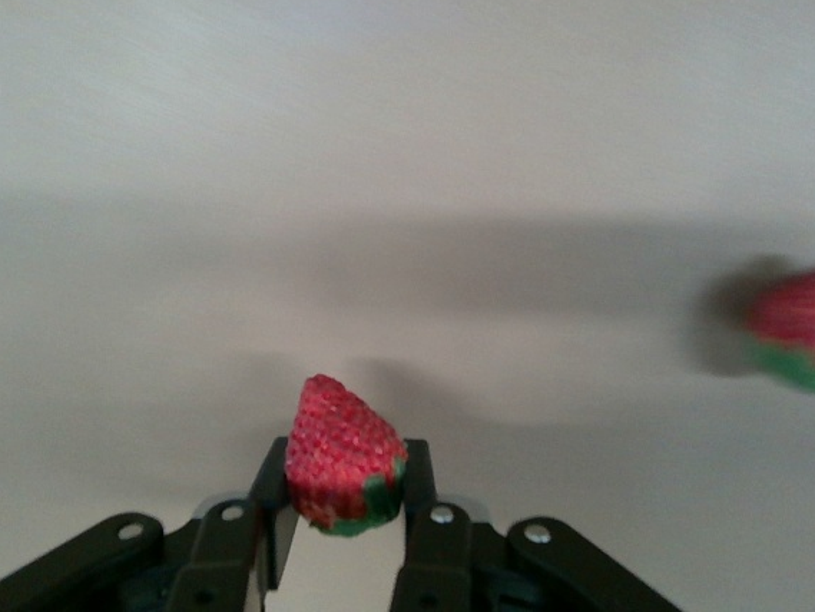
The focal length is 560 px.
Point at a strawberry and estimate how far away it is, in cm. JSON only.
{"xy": [340, 460], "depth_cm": 13.1}
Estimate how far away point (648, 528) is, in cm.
19.3
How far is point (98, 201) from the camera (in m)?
0.17
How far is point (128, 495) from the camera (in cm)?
19.6
